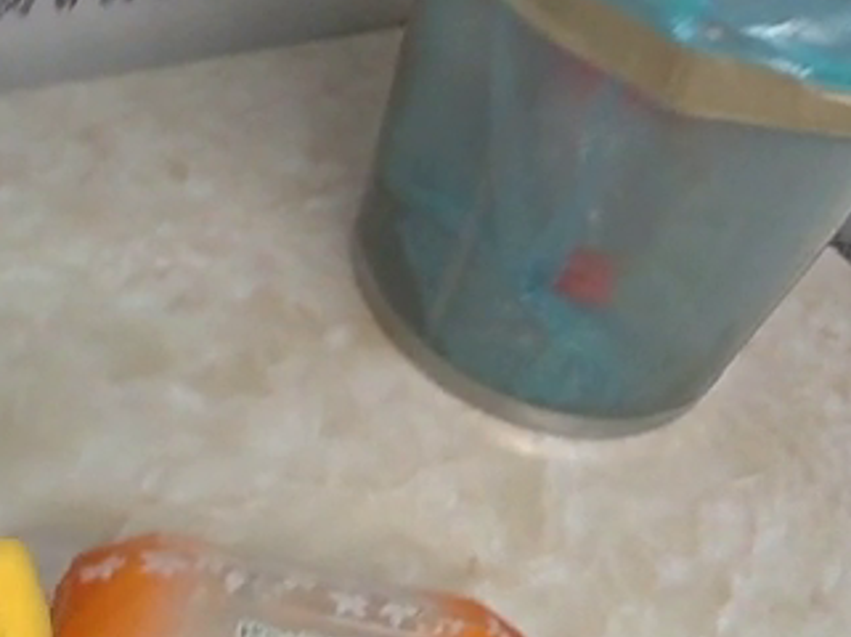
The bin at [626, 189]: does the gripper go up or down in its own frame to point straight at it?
Down
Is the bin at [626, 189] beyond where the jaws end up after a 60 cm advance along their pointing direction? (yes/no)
No
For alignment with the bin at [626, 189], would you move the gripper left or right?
Right
